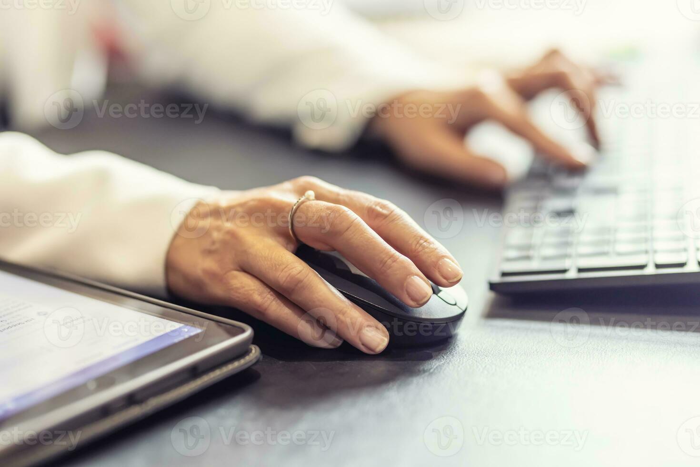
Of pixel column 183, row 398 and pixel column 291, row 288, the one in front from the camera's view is pixel column 183, row 398.
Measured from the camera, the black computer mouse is 394 mm away.
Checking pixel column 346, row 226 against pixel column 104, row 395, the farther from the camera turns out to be pixel column 346, row 226.
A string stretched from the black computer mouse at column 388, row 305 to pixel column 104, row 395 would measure 126 mm.
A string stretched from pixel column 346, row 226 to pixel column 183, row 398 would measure 110 mm.
